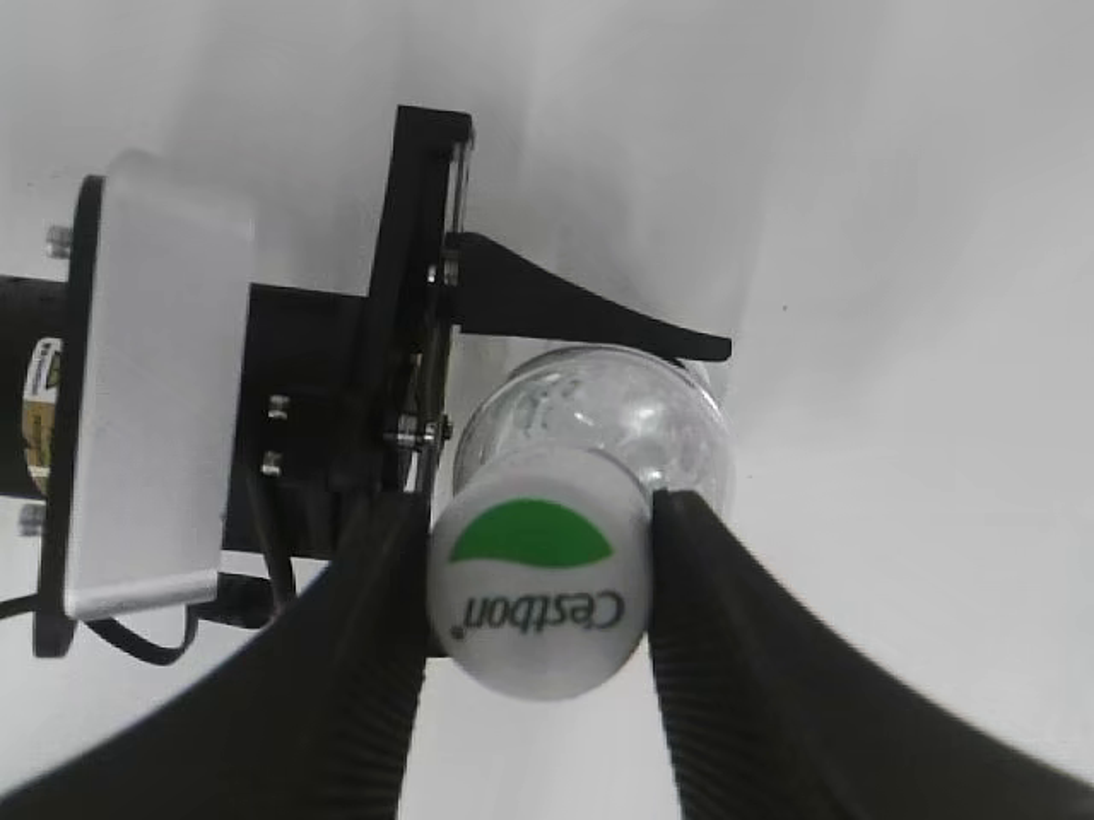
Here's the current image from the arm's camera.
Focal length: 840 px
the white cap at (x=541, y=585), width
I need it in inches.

1.1 inches

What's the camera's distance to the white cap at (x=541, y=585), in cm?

10.4 centimetres

